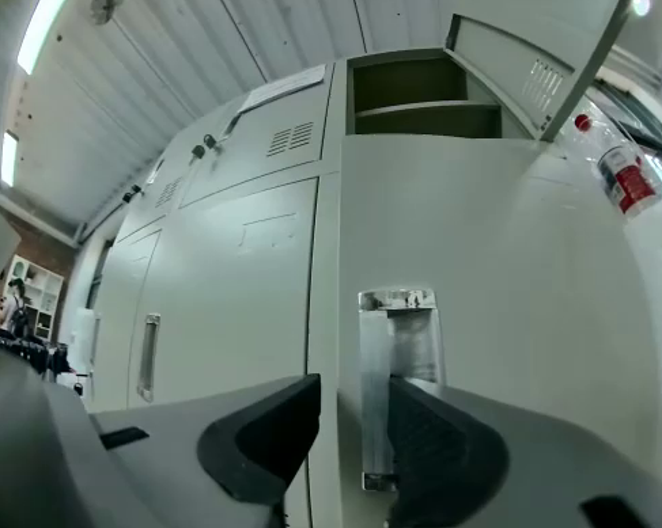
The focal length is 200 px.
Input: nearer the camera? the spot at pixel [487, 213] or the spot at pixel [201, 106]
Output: The spot at pixel [487, 213]
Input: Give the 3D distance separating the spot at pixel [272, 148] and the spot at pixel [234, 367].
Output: Approximately 28.3 cm
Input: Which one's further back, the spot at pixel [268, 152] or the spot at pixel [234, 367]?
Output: The spot at pixel [268, 152]
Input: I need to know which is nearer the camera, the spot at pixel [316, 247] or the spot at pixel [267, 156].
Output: The spot at pixel [316, 247]
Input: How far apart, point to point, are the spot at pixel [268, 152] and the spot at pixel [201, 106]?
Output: Approximately 184.3 cm
